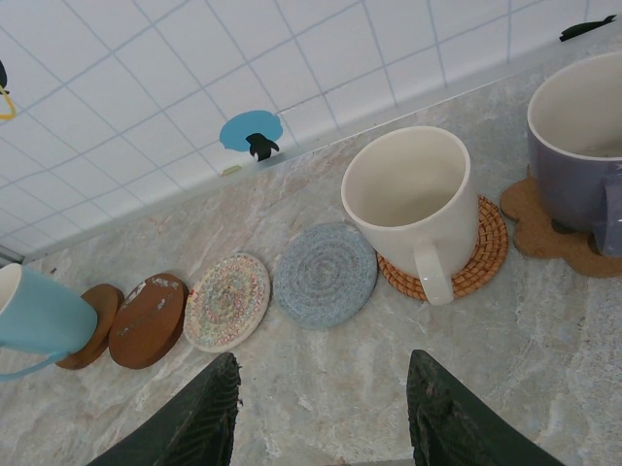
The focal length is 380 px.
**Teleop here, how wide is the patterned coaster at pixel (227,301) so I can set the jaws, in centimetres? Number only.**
10.4

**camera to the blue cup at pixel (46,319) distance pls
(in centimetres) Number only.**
39.9

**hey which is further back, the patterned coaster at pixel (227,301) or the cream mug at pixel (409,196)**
patterned coaster

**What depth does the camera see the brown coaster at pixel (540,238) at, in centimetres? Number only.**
27.9

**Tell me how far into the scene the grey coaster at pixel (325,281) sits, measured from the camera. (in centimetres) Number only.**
34.8

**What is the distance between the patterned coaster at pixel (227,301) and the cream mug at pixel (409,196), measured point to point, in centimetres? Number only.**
21.1

